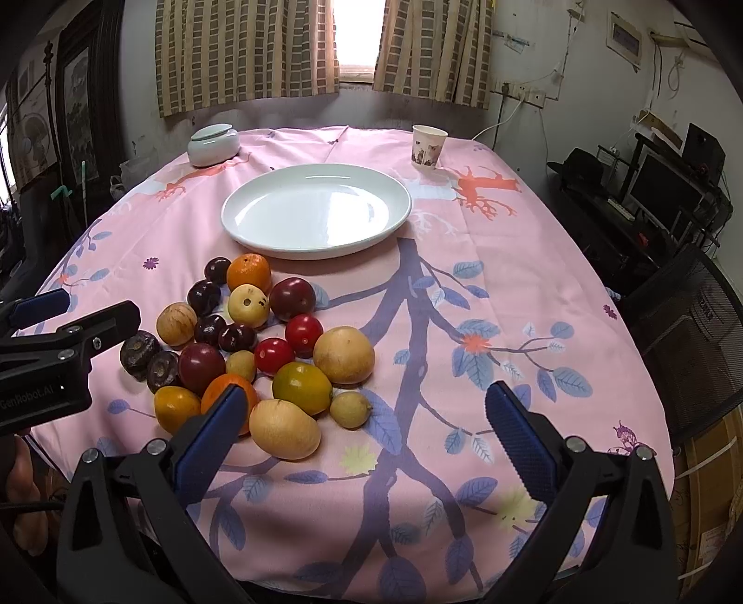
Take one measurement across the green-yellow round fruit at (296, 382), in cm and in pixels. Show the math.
Actual size ≈ 4.1 cm
Opposite edges: (277, 373), (331, 400)
Size in the image = √((331 − 277)² + (400 − 373)²) = 60 px
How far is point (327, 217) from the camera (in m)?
0.37
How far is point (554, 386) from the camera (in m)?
0.21
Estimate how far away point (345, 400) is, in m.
0.18
